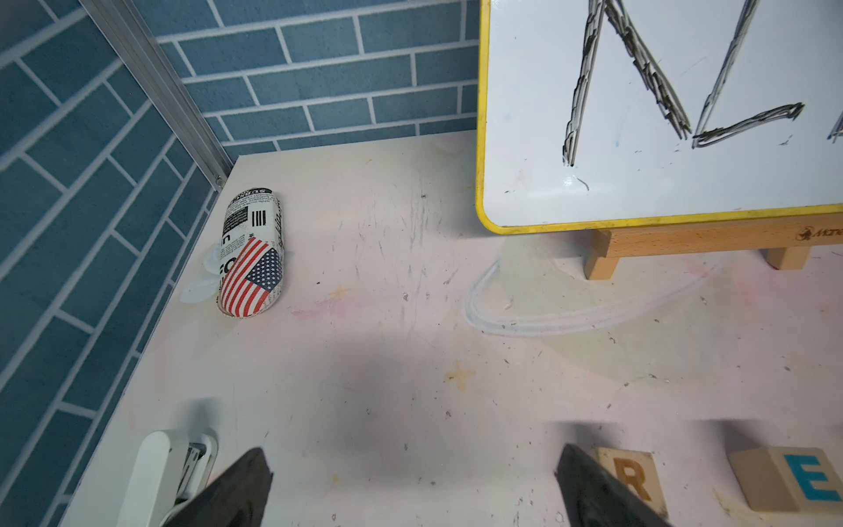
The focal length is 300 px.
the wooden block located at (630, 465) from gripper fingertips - 15.1 cm
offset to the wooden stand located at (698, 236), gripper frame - 20.7 cm to the right; 1.9 cm up; 14.1 cm forward
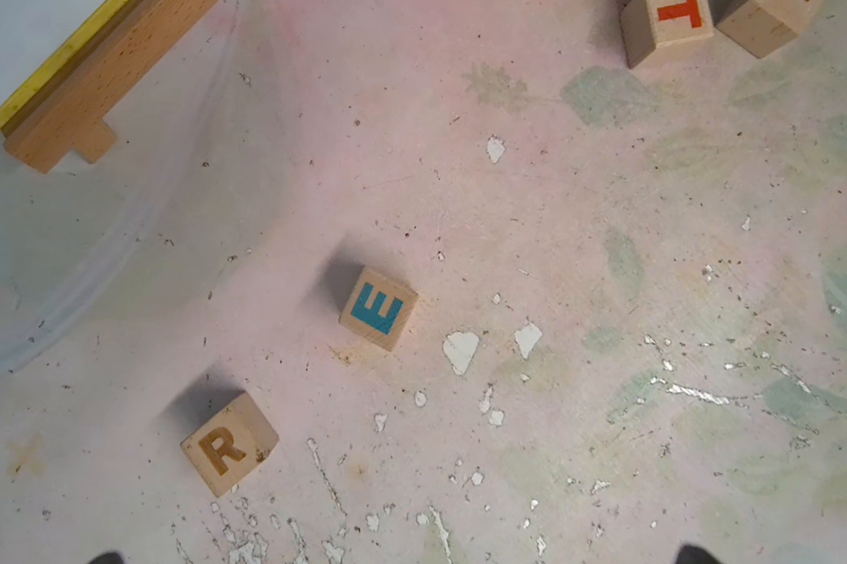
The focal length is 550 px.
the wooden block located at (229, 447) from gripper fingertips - 17.9 cm
